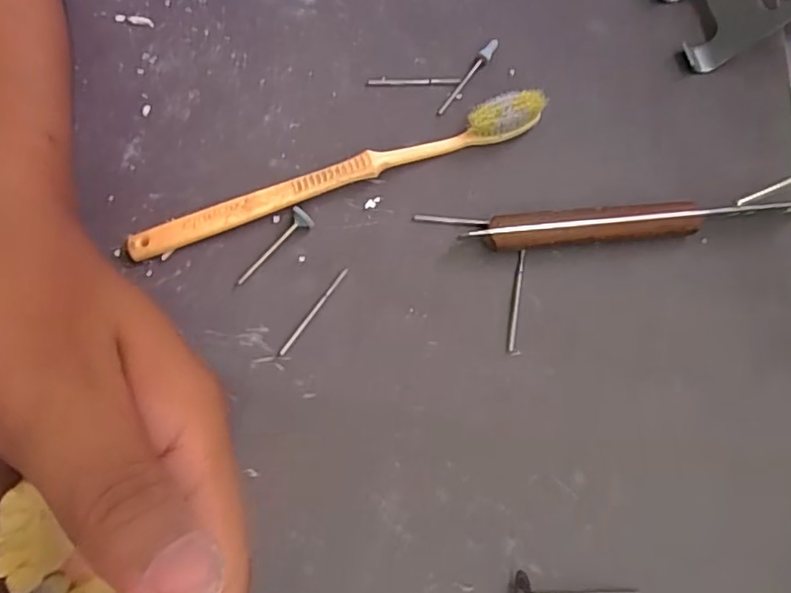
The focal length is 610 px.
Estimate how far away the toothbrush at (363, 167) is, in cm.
26.1
